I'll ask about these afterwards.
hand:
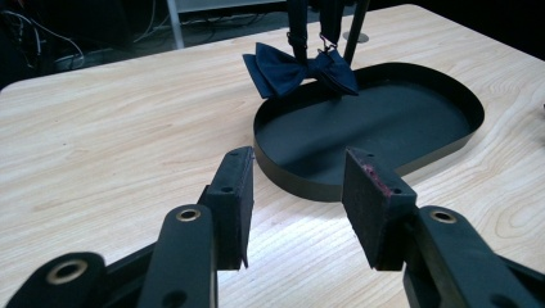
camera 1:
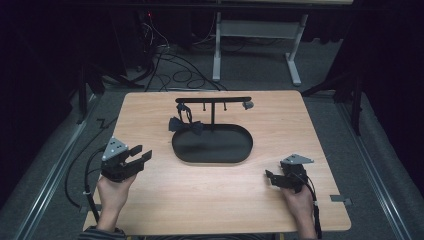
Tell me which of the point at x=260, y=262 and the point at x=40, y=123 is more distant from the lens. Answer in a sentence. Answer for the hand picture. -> Of the point at x=260, y=262 and the point at x=40, y=123, the one with the larger depth is the point at x=40, y=123.
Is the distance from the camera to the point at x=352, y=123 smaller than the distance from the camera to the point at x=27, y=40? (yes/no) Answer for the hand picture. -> yes
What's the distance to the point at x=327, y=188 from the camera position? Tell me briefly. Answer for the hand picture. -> The scene depth at the point at x=327, y=188 is 25.5 centimeters.
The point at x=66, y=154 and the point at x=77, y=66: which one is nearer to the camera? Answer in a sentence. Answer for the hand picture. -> Out of the point at x=66, y=154 and the point at x=77, y=66, closest to the camera is the point at x=66, y=154.
